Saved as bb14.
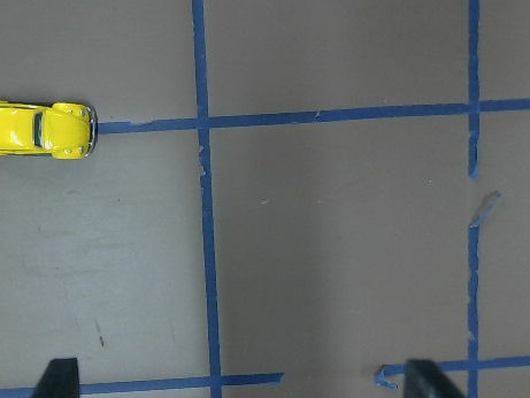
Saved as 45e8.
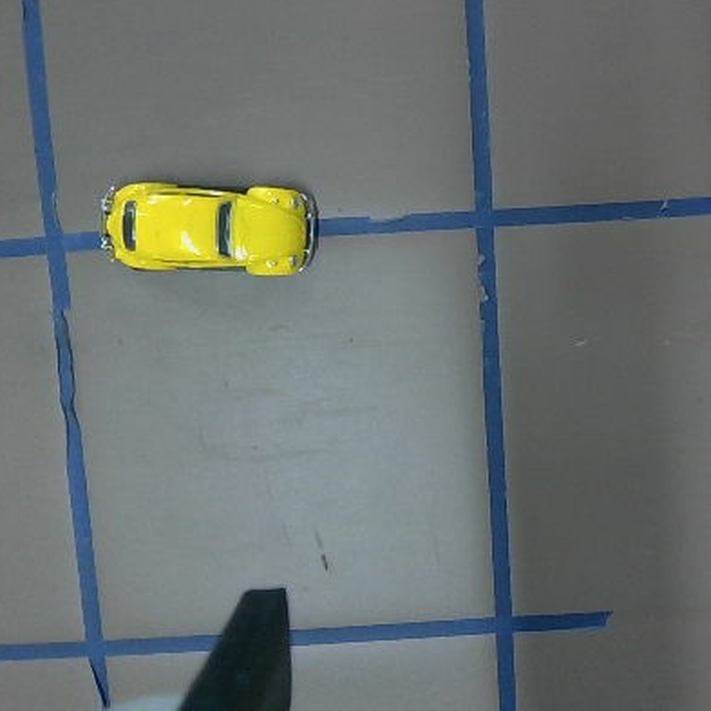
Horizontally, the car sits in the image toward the left.
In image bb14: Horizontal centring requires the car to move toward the right.
